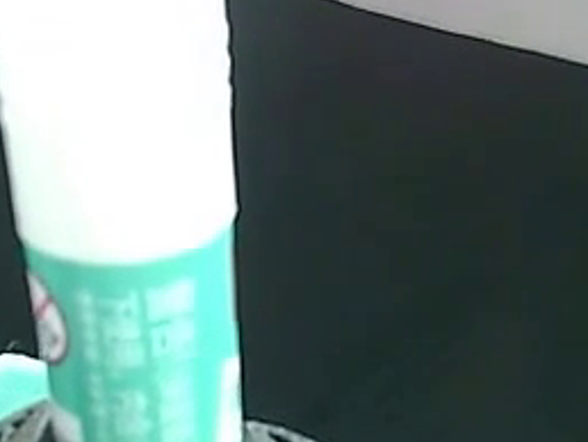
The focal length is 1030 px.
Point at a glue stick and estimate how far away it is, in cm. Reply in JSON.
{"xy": [110, 51], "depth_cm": 8.9}
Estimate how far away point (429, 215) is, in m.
0.432
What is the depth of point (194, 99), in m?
0.093
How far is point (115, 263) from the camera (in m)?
0.099
